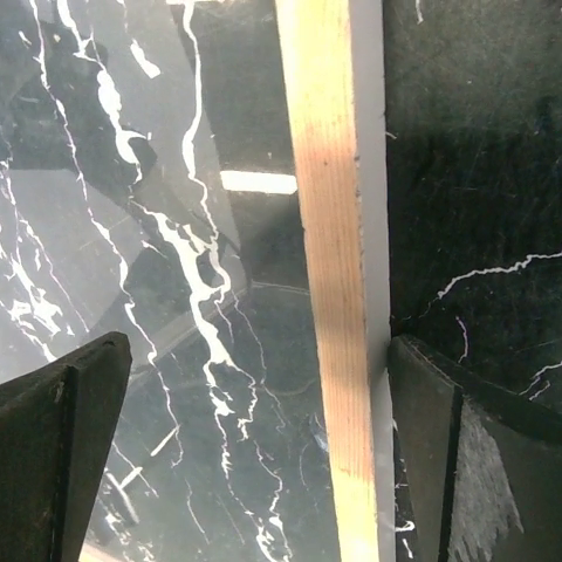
Distance from the claw tips to the pane seen at <52, 151> is estimated at 10.4 centimetres.
From the hand's current position, the wooden bar seen at <330, 28> is to the right.
In the gripper's forward direction, the gap from the tips to the wooden bar seen at <330, 28> measures 2.8 centimetres.
